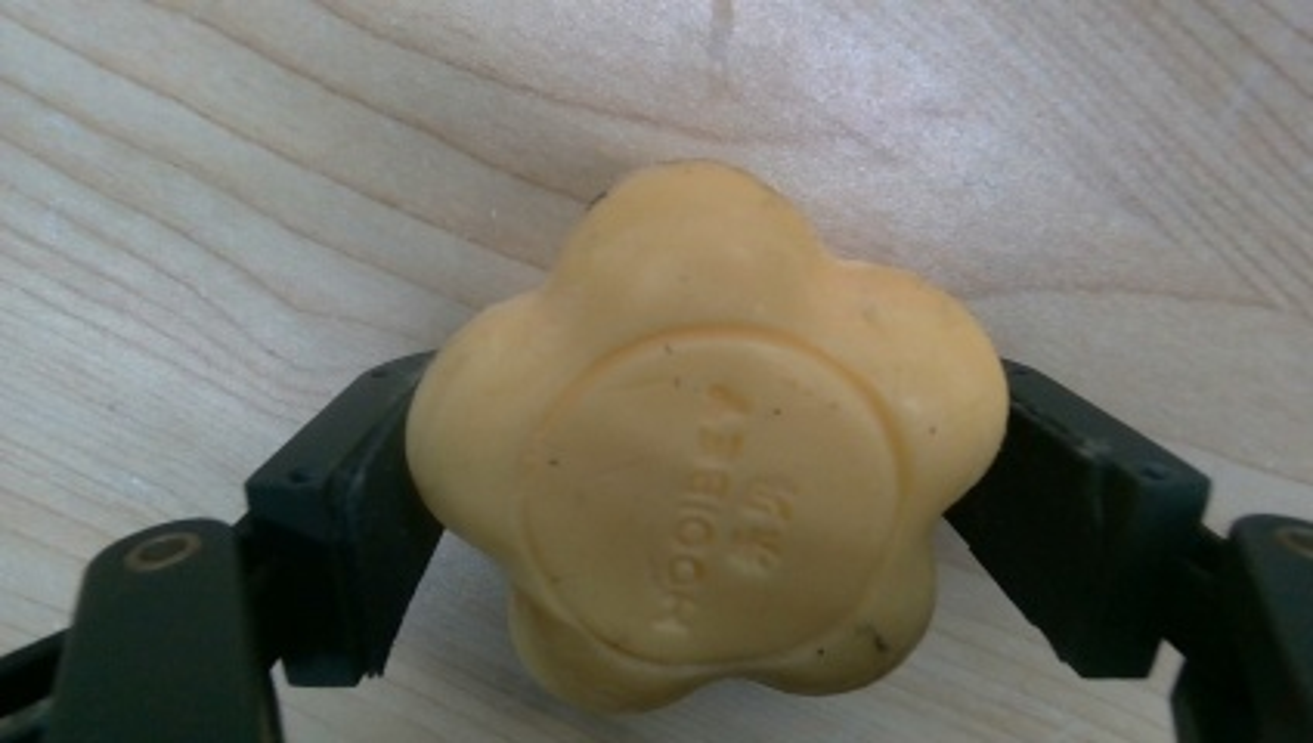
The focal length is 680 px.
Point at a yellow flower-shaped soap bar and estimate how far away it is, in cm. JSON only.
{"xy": [704, 434], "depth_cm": 5.8}
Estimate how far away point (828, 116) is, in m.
0.089
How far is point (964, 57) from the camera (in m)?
0.087
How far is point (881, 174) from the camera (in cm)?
9.1
